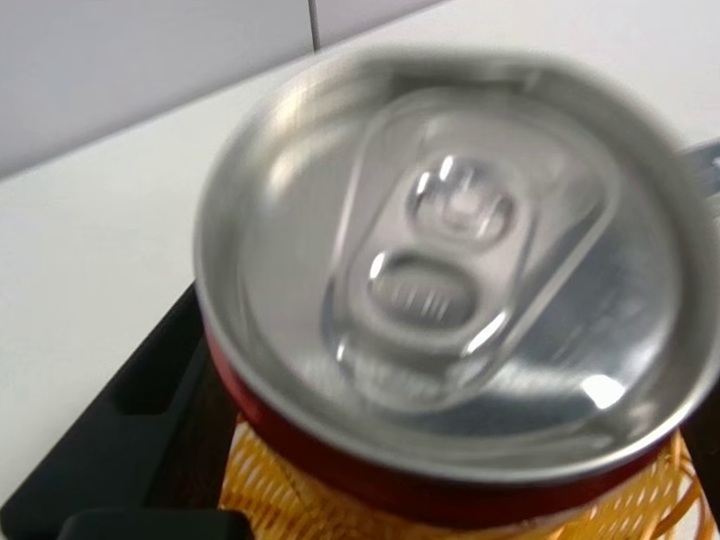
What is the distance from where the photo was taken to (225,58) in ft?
1.038

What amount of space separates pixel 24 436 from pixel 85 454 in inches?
7.12

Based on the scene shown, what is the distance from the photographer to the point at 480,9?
0.376 metres

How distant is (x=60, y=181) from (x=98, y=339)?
0.102m

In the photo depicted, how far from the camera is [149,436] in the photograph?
0.243ft

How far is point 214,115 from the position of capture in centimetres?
32.2

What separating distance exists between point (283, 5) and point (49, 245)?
0.577ft

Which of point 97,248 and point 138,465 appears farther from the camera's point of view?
point 97,248

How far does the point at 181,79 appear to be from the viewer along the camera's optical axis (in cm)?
31.2

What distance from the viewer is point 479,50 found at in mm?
348

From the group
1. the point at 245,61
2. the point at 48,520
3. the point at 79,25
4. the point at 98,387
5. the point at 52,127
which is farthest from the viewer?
the point at 245,61

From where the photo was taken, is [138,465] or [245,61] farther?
[245,61]

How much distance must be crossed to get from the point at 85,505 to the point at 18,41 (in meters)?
0.258

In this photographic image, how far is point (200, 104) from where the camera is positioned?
1.073ft

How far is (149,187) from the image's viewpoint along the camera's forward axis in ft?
0.962

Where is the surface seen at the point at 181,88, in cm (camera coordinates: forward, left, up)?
(31.5, 9.9, 10.1)

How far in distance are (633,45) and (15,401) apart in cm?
39.1

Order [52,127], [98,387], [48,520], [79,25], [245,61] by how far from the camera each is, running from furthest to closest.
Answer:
[245,61] → [52,127] → [79,25] → [98,387] → [48,520]

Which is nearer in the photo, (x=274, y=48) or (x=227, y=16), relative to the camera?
(x=227, y=16)

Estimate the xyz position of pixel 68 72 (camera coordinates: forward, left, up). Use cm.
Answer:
(27.6, 14.0, 9.6)

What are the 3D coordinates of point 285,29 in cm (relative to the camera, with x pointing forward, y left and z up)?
(32.5, 4.3, 14.0)

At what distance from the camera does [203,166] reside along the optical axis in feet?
0.987

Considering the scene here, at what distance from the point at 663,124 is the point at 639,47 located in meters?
0.093
